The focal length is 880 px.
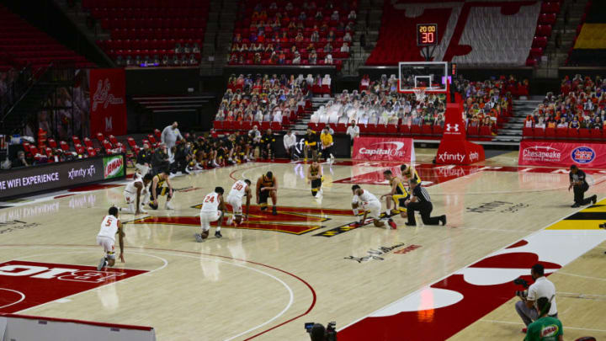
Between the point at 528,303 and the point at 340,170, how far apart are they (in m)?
20.6

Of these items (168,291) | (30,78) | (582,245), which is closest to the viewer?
(168,291)

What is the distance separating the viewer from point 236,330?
13.3 metres

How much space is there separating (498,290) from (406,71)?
2010 cm

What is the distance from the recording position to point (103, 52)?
46875 millimetres

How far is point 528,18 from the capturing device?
147 feet

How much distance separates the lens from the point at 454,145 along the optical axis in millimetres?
33062

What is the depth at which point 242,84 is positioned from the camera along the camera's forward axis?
45.7 metres

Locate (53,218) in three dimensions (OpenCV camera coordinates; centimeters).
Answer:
(-657, 126, 2306)

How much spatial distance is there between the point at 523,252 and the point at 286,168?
1570 centimetres

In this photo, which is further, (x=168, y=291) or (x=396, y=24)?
(x=396, y=24)

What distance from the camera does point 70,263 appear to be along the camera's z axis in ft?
58.6

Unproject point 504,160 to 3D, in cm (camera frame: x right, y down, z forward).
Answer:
(789, -40, 3425)

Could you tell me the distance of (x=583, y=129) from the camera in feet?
117

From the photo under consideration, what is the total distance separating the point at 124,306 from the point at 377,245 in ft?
21.4

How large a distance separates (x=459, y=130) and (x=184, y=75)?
18.9 meters

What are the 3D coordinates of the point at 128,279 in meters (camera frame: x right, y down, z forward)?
(-3.28, 2.04, 16.45)

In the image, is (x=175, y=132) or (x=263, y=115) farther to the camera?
(x=263, y=115)

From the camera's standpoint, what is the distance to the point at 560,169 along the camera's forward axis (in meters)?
31.1

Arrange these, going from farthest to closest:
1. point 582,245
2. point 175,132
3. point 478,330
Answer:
1. point 175,132
2. point 582,245
3. point 478,330

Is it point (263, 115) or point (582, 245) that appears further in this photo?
point (263, 115)

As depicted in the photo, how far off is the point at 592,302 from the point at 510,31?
32.3 m

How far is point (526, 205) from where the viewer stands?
23922 mm
